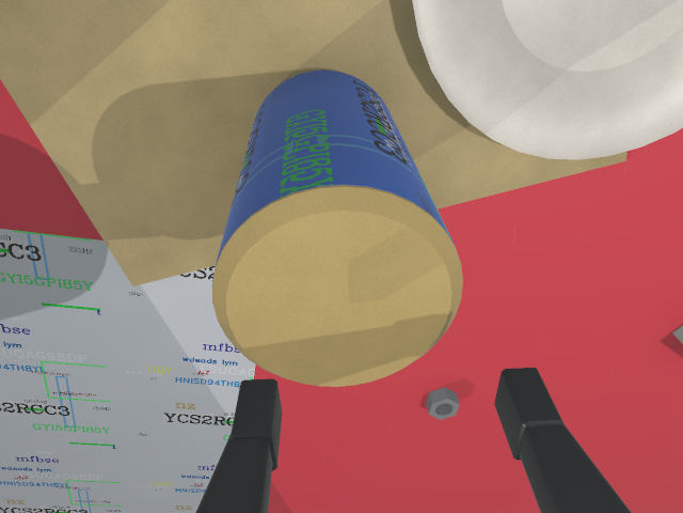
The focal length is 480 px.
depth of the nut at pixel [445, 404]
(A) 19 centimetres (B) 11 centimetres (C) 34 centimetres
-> C
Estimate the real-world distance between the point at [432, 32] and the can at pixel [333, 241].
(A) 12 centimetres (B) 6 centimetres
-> A
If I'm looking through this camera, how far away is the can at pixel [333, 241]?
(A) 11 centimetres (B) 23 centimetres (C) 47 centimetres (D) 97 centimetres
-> A
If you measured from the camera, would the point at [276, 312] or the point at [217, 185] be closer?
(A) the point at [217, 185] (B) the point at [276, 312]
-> B
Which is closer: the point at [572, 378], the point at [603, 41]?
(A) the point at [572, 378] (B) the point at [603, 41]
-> B
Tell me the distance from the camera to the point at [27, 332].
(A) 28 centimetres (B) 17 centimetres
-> A
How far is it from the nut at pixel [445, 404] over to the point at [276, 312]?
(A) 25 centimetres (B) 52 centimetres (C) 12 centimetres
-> A
